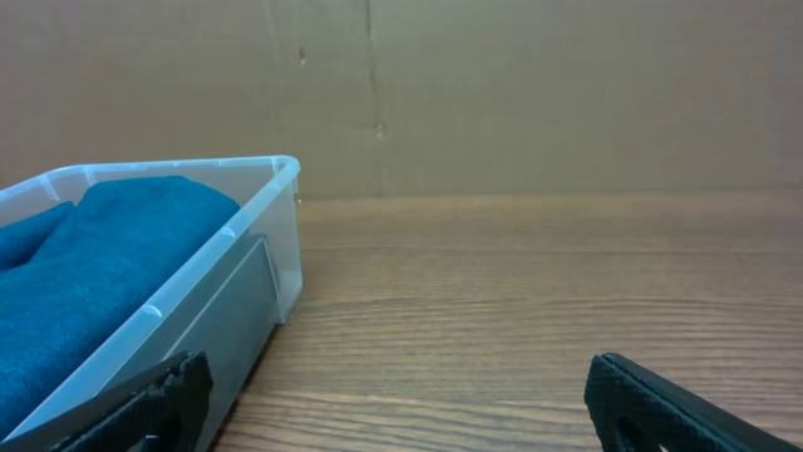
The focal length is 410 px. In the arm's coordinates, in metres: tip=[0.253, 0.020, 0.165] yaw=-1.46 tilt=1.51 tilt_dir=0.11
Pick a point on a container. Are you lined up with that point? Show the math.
Container: at (213, 312)
Where the gripper would land if lowered vertically: below the picture
Error right in the picture ≈ -0.128 m
Error up in the picture ≈ 0.141 m
Picture right, in the arm's axes = (cos(yaw), sin(yaw)) = (cos(-1.46), sin(-1.46)) = (0.111, -0.994)
Picture up, in the arm's axes = (-sin(yaw), cos(yaw)) = (0.994, 0.111)
Move = error right × picture right + error up × picture up = -0.128 × (0.111, -0.994) + 0.141 × (0.994, 0.111) = (0.126, 0.143) m
Target = tip + move = (0.253, 0.020) + (0.126, 0.143) = (0.379, 0.163) m
Distance to move = √(0.126² + 0.143²) = 0.191 m
Lined up (within 0.02 m)? 0.191 ≥ 0.02, so no
